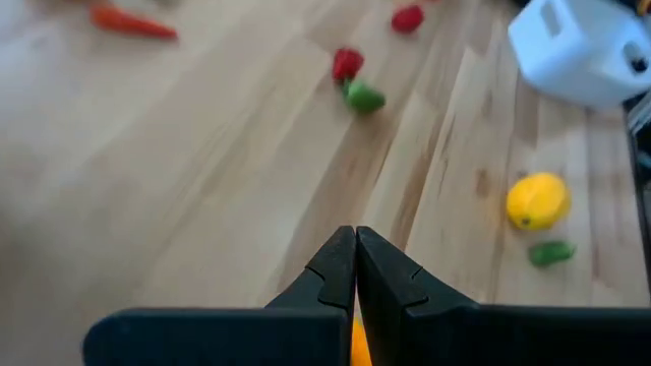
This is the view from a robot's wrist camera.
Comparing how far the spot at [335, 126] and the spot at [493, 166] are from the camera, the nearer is the spot at [335, 126].
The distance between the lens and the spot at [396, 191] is 289 mm.
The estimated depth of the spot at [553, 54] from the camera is 418 mm.
